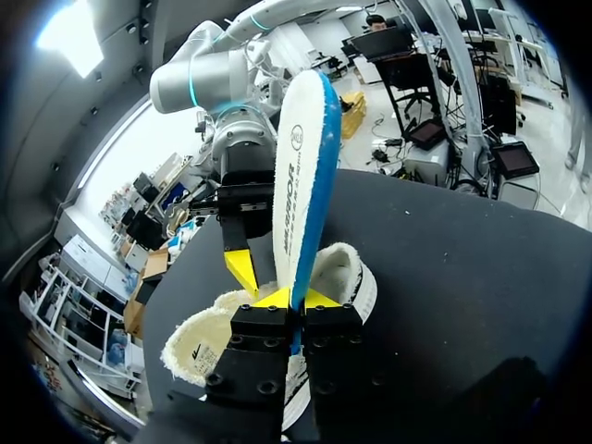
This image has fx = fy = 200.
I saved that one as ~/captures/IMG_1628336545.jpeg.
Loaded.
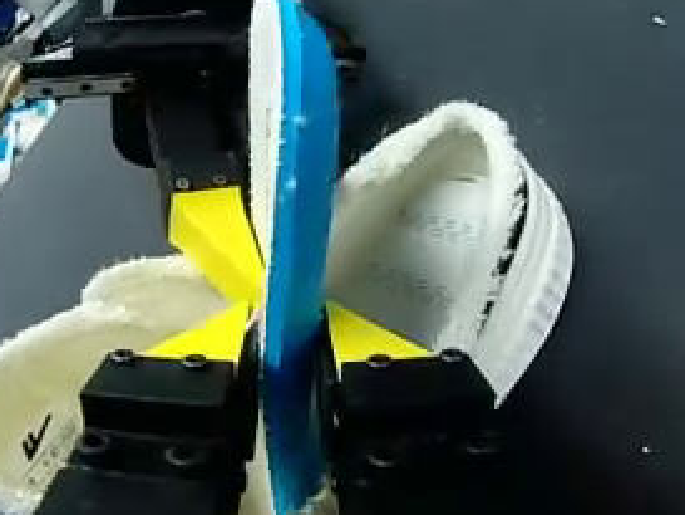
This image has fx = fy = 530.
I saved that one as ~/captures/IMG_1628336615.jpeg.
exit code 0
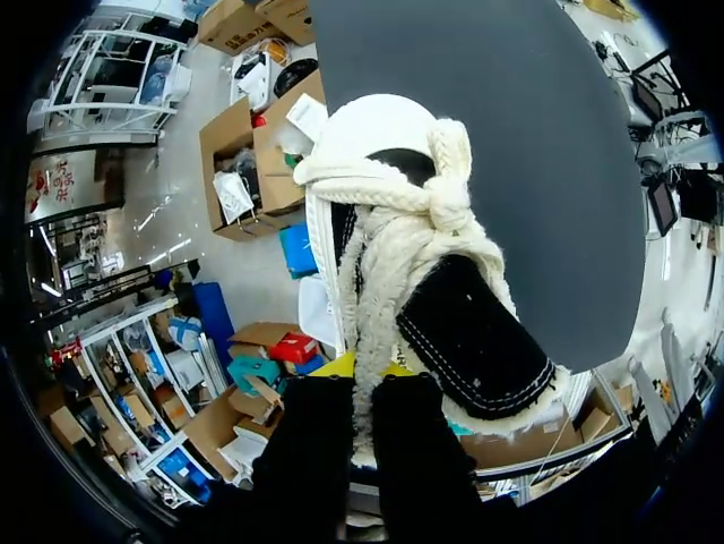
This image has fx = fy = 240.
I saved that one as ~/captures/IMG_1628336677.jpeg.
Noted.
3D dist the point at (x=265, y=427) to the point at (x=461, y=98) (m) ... 1.90
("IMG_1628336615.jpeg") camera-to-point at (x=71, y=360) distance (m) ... 0.12
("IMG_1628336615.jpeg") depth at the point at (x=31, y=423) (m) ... 0.11
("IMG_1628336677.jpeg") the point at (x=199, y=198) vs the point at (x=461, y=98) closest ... point at (x=461, y=98)
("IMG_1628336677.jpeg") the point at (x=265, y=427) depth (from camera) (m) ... 1.26
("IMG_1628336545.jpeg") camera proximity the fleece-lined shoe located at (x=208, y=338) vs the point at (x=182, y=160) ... fleece-lined shoe located at (x=208, y=338)
